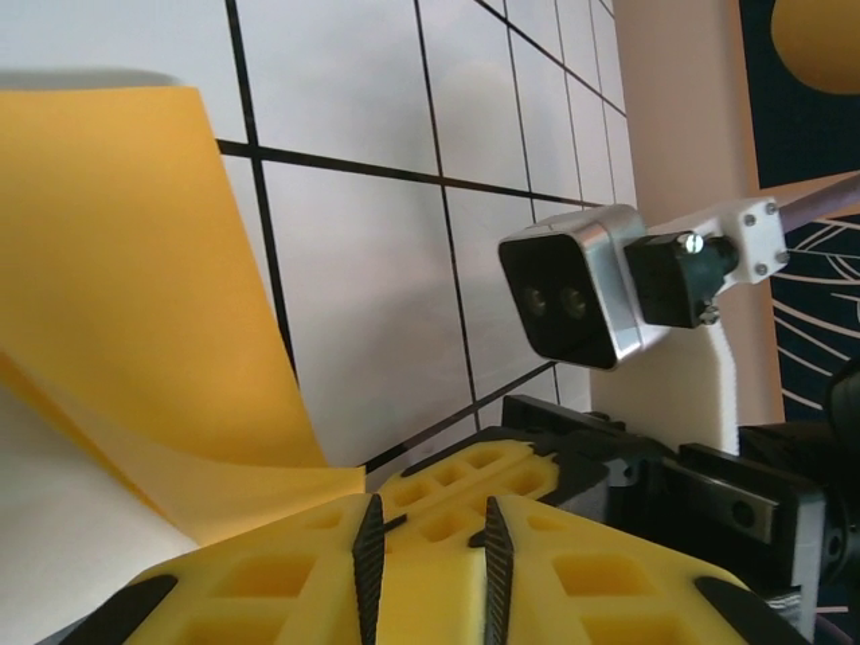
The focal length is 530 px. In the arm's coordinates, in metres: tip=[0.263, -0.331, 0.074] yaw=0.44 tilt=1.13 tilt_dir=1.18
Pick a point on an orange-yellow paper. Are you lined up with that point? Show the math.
Orange-yellow paper: pixel (141, 339)
Going straight down, the gripper lands at: (221, 496)
Offset right in the image: about -0.021 m
Offset up in the image: about 0.034 m
Image right, in the arm's axes = (cos(yaw), sin(yaw)) = (cos(0.44), sin(0.44)) = (0.905, 0.426)
Image up, in the arm's axes = (-sin(yaw), cos(yaw)) = (-0.426, 0.905)
Move = offset right * image right + offset up * image up = -0.021 * (0.905, 0.426) + 0.034 * (-0.426, 0.905) = (-0.033, 0.022) m
Goal = tip + move = (0.263, -0.331) + (-0.033, 0.022) = (0.230, -0.309) m
Distance to move = sqrt((-0.033)^2 + 0.022^2) = 0.040 m
Lined up (within 0.02 m)? 0.040 >= 0.02, so no
